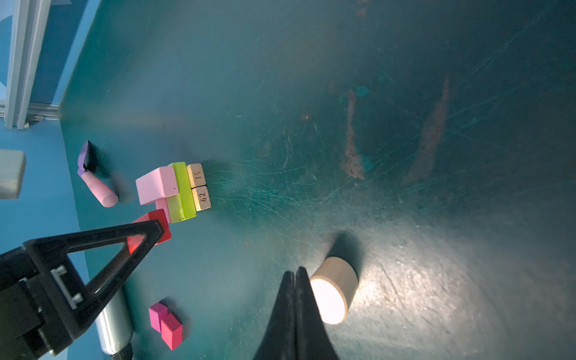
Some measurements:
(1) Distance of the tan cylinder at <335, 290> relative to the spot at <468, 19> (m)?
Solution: 0.160m
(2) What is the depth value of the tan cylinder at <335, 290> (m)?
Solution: 0.128m
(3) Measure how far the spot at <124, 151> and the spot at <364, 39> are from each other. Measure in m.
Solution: 0.416m
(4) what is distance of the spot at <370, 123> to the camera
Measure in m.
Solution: 0.136m
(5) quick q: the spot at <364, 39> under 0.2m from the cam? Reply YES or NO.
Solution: YES
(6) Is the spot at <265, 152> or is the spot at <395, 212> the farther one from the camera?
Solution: the spot at <265, 152>
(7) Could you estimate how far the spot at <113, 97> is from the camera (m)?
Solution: 0.371m
